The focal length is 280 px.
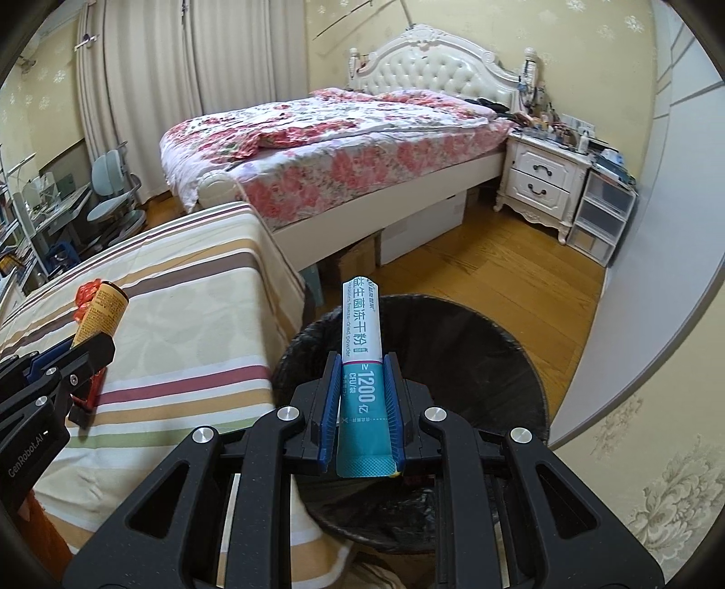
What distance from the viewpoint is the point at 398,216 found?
1094mm

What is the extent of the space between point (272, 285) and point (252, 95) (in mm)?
2998

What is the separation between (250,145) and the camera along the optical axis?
2.065ft

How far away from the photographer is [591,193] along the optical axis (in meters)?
1.145

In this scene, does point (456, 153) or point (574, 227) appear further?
point (574, 227)

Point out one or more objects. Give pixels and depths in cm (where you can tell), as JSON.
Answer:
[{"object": "sachet", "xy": [361, 358], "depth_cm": 11.7}, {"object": "red bottle", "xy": [91, 390]}, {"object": "bin", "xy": [453, 345], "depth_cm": 32.3}, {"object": "gold bottle", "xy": [101, 313]}, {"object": "bedspread", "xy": [181, 317], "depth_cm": 22.3}]

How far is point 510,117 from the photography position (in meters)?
1.373

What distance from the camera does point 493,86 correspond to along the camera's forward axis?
57.65 inches

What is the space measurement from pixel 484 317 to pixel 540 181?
1.536m

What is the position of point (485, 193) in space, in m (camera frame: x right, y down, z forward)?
(0.857, -0.697, 1.755)

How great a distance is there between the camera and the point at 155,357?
18.9 cm

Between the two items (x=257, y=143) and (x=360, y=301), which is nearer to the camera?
(x=360, y=301)

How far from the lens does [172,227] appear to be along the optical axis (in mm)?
363

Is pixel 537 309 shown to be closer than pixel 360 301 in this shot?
No

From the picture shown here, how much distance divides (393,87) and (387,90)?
7.2cm

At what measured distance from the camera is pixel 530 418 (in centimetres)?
22.0

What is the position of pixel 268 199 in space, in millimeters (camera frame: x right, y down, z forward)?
(-250, -245, 676)
